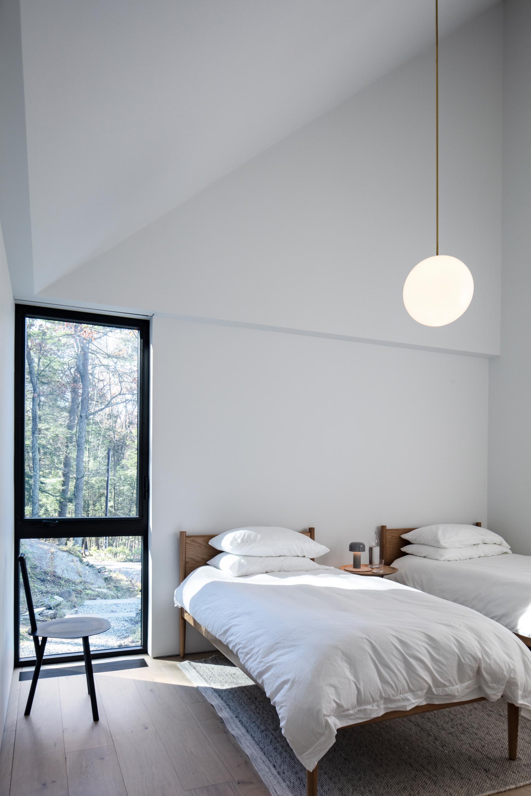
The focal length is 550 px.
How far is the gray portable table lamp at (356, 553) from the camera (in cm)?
375.8
